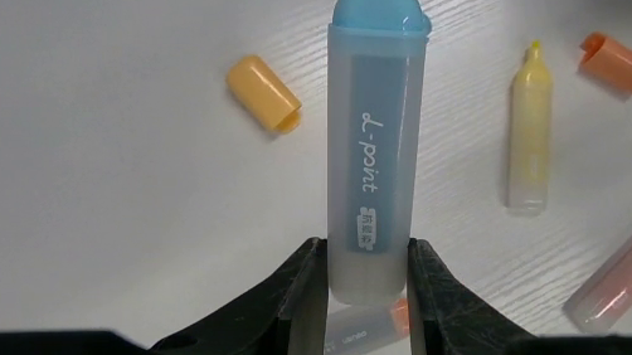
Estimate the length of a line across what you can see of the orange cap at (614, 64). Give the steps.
True span ≈ 2.3 cm
Edges: (606, 82), (624, 47)
Span in pixels = √((624 − 606)² + (82 − 47)²) = 39 px
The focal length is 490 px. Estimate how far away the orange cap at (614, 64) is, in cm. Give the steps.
Depth = focal length × true span ÷ span in pixels = 490 × 2.3 ÷ 39 = 28.9 cm
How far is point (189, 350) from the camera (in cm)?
6.9
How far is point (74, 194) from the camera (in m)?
0.27
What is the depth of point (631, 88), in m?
0.31
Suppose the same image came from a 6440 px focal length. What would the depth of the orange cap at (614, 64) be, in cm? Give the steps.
Depth = focal length × true span ÷ span in pixels = 6440 × 2.3 ÷ 39 = 379.8 cm
